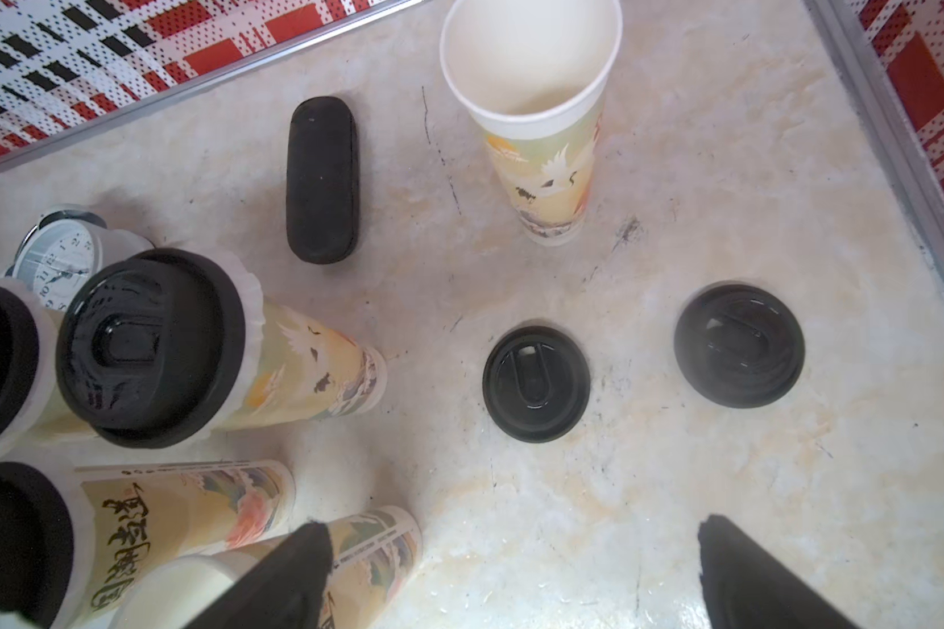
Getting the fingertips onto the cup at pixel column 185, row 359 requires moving 14.4 centimetres left, 0.4 centimetres up and 8.3 centimetres forward.
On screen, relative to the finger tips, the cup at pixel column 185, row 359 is higher.
